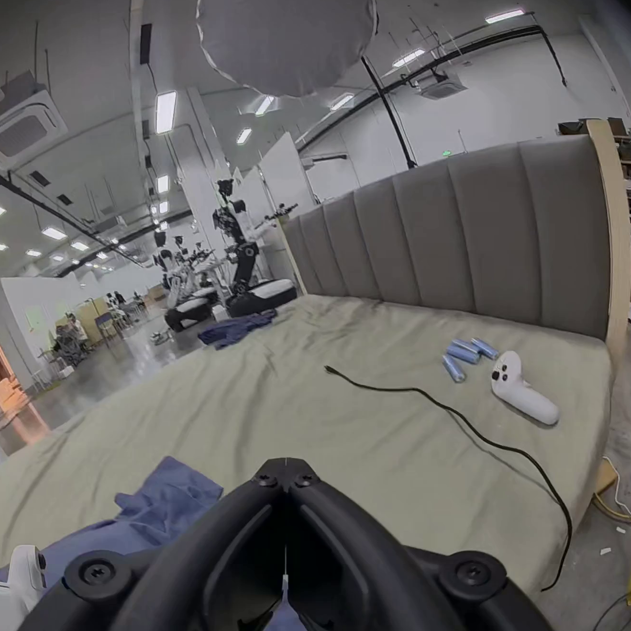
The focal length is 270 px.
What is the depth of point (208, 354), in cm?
94.6
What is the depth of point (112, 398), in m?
0.894
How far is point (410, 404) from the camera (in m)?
0.372
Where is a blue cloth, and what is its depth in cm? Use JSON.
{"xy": [226, 333], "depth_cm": 102.1}
